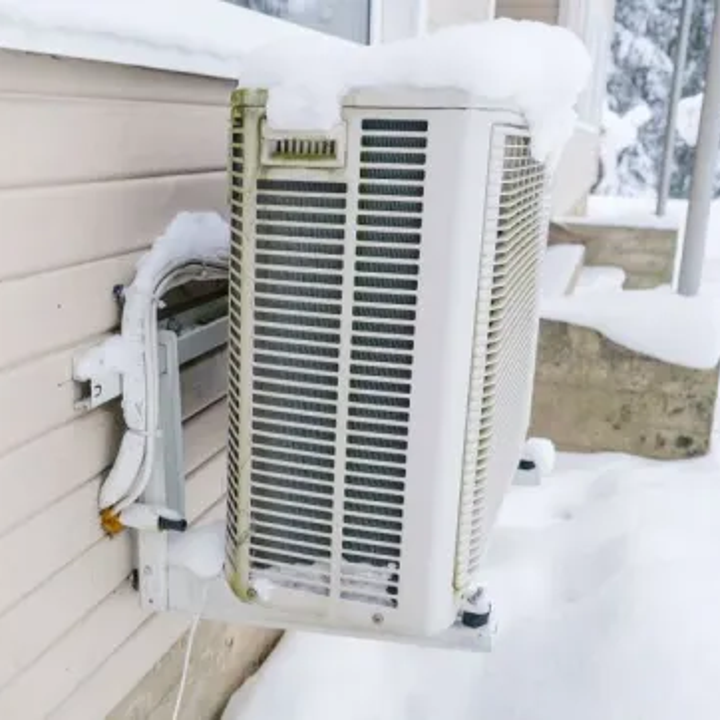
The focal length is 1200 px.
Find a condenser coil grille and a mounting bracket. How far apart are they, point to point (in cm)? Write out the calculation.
Condenser coil grille: pixel (329, 370), depth ≈ 120.5 cm
Mounting bracket: pixel (174, 500), depth ≈ 143.5 cm
Offset across the image ≈ 23.5 cm
Depth offset = 143.5 - 120.5 = 23.0 cm
Distance = √(offset across the image² + depth offset²) = √(23.5² + 23.0²) = 32.9 cm
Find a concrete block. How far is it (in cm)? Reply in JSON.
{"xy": [619, 398], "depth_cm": 296.8}
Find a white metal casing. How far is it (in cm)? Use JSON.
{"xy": [378, 353], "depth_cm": 118.8}
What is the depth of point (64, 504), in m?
1.304
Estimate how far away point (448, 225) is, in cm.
113.8
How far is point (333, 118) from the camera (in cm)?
113.8
